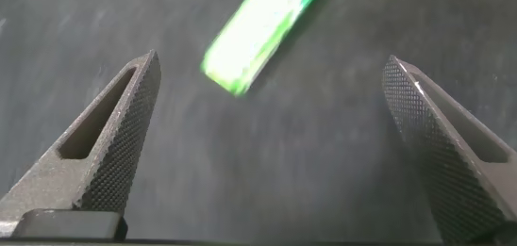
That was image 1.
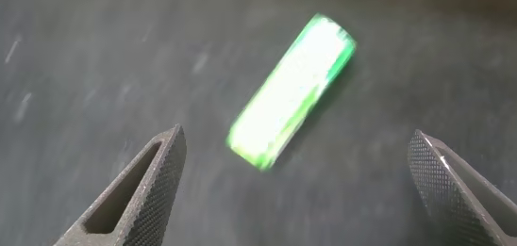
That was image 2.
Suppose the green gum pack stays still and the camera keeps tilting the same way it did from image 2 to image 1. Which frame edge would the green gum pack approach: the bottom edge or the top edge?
The top edge
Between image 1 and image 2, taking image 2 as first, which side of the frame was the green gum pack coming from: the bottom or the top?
The bottom
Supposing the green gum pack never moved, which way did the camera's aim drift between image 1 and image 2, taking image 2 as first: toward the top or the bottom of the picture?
The bottom
